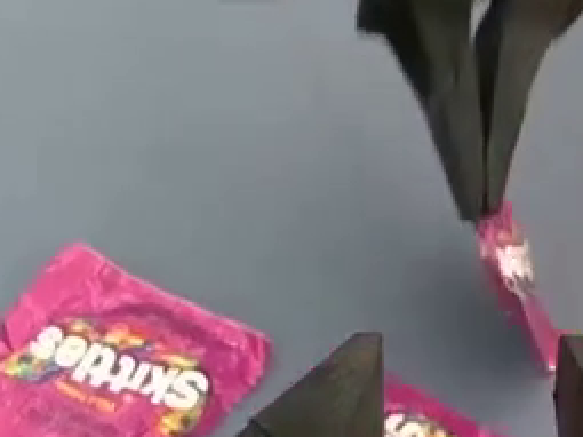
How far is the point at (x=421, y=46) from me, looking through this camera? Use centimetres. Approx. 21.3 cm
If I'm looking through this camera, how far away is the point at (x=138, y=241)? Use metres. Approx. 0.287 m
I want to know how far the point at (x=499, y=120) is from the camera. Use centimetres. Approx. 21.2 cm
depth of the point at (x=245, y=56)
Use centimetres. Approx. 36.5 cm
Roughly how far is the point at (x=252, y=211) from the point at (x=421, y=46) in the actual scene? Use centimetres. Approx. 11.3 cm
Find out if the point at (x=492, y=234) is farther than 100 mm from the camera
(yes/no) Yes
